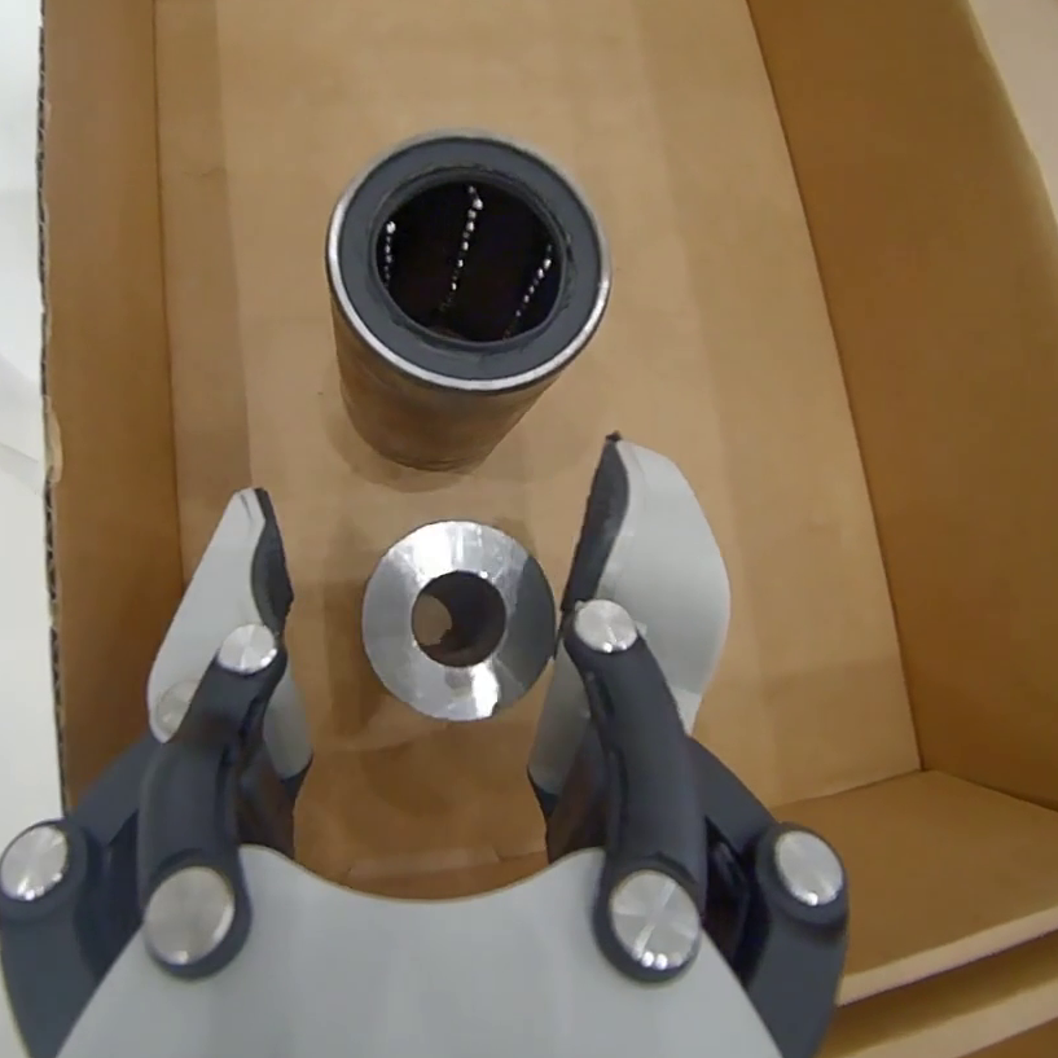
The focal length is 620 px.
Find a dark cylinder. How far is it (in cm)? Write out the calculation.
Pixel: (434, 413)
Opposite edges: (341, 198), (548, 385)
Apparent span = sqrt((548 - 341)**2 + (385 - 198)**2) = 279 px
Physical span ~ 4.9 cm
Depth = focal length * physical span / apparent span = 620 * 4.9 / 279 = 10.9 cm
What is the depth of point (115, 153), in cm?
14.3
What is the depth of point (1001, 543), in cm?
14.7
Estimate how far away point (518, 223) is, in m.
0.116
